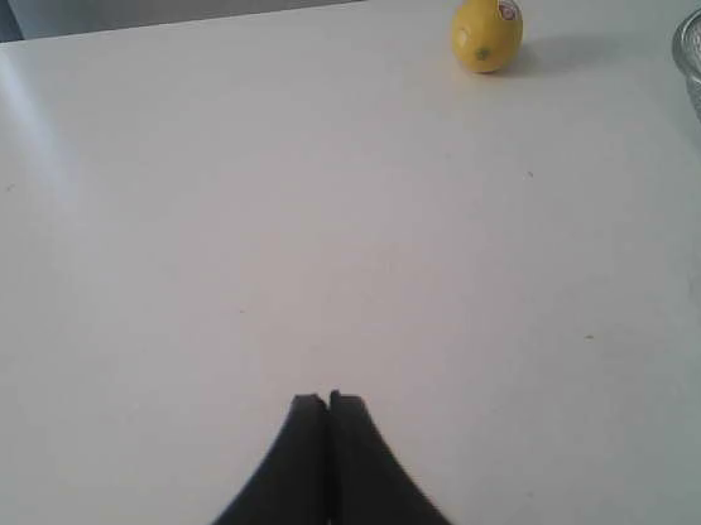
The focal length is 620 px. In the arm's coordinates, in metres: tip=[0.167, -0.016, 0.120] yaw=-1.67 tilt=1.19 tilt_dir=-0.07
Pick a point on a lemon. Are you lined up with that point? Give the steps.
Lemon: pixel (485, 34)
Where the gripper would land if lowered straight down: below the image
Gap right in the image ≈ 0.117 m
Gap up in the image ≈ 0.402 m
Image right, in the arm's axes = (cos(yaw), sin(yaw)) = (cos(-1.67), sin(-1.67)) = (-0.099, -0.995)
Image up, in the arm's axes = (-sin(yaw), cos(yaw)) = (0.995, -0.099)
Move = gap right * image right + gap up * image up = 0.117 * (-0.099, -0.995) + 0.402 * (0.995, -0.099) = (0.388, -0.156) m
New position = tip + move = (0.167, -0.016) + (0.388, -0.156) = (0.555, -0.172) m
Length of the move = sqrt(0.388^2 + (-0.156)^2) = 0.418 m
Lined up (within 0.02 m)? 0.418 >= 0.02, so no
